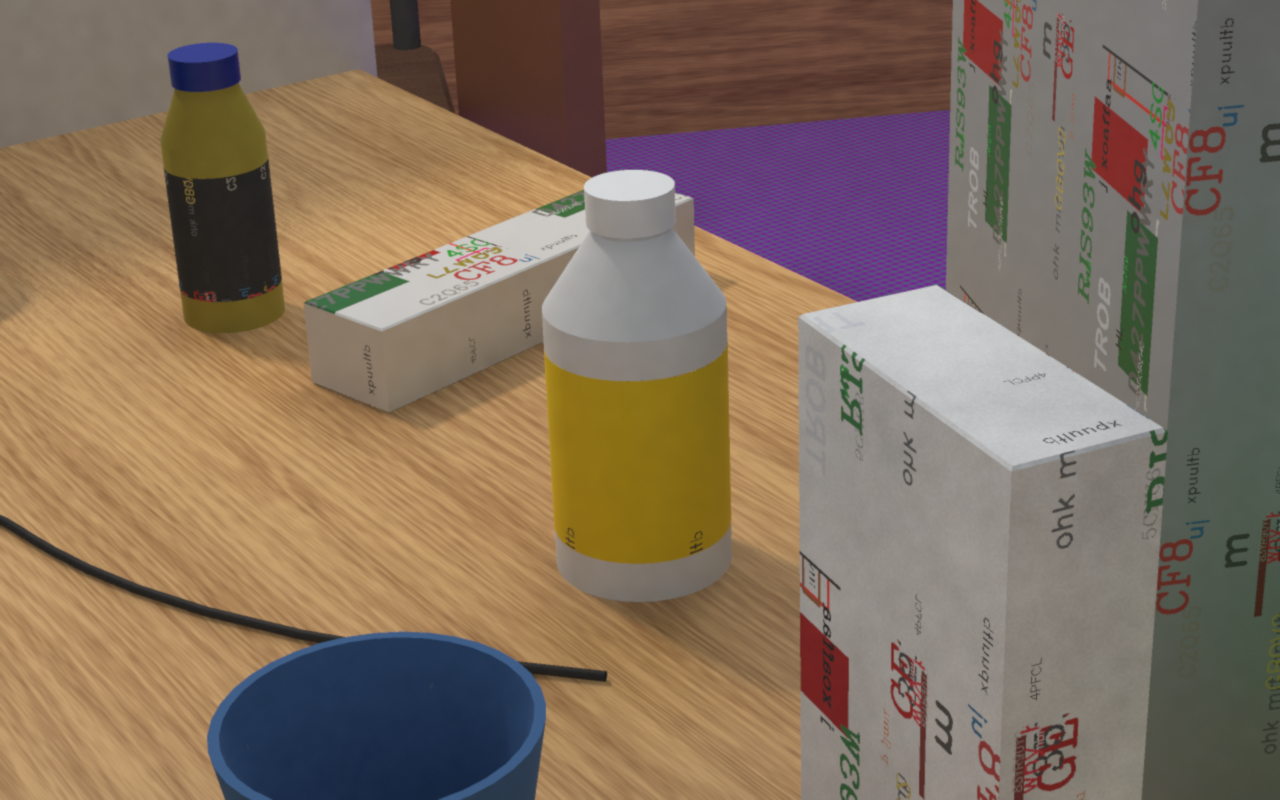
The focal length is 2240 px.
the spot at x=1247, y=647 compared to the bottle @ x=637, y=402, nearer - The spot at x=1247, y=647.
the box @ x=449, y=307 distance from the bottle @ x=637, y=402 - 8 in.
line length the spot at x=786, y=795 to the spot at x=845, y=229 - 95 in.
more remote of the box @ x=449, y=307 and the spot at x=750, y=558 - The box @ x=449, y=307.
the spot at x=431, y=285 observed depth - 37 in.
